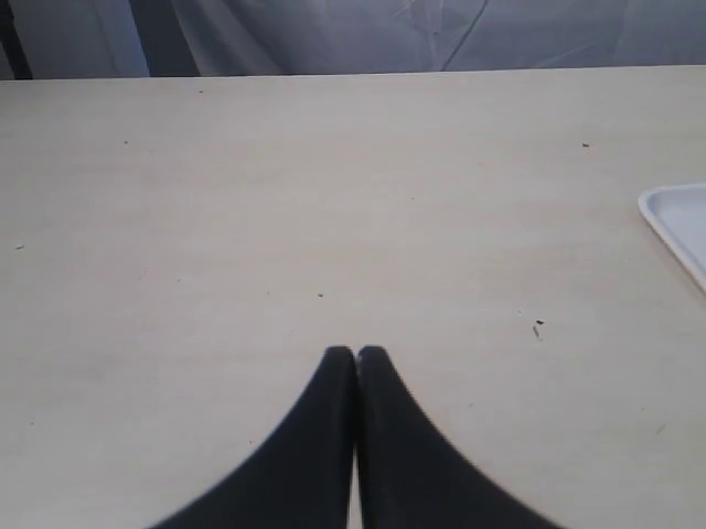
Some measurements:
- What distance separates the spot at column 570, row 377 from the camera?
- 303 millimeters.
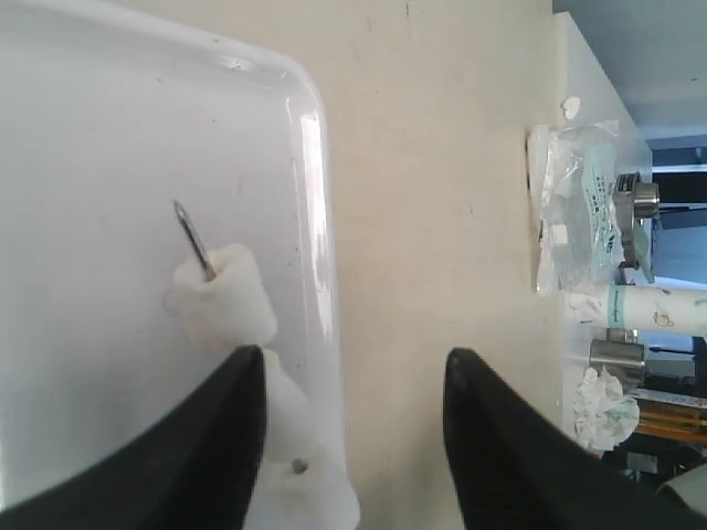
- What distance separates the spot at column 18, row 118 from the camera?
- 162 millimeters.
